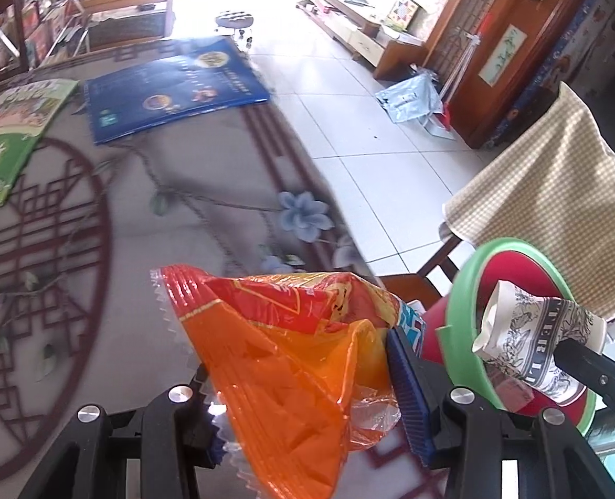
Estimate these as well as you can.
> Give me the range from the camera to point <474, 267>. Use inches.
around 11.0 inches
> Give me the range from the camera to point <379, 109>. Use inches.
around 77.3 inches
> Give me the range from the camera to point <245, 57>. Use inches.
around 18.7 inches
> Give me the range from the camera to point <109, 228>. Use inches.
around 10.6 inches
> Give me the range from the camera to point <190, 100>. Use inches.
around 15.1 inches
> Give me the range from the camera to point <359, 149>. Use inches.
around 65.0 inches
